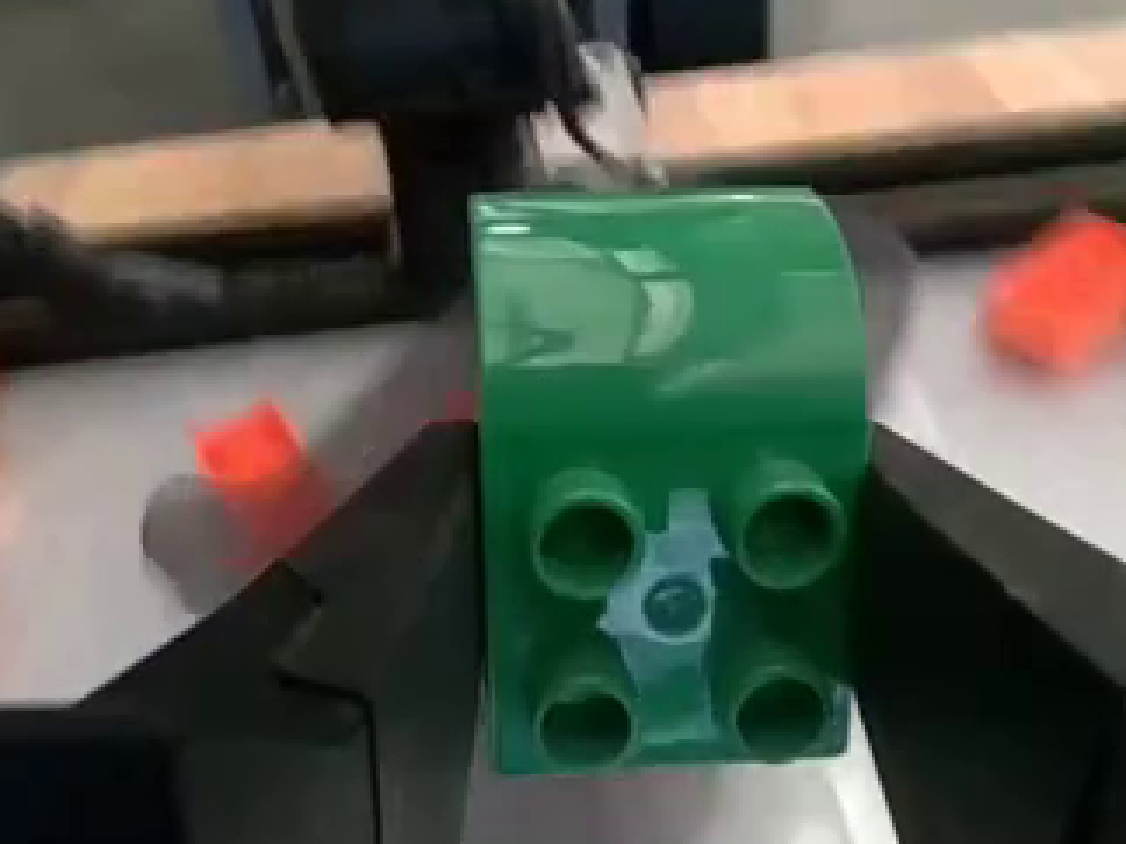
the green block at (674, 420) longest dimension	4.7 centimeters
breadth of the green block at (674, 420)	3.1 centimeters
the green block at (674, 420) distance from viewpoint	8.8 centimeters
